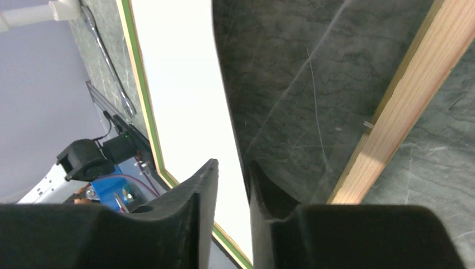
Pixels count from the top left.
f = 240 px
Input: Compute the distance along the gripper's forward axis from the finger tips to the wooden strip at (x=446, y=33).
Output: 0.8 centimetres
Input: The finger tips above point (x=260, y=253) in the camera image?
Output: yes
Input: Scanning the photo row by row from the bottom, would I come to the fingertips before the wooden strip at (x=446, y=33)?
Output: yes
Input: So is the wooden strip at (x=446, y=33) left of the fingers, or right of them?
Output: right
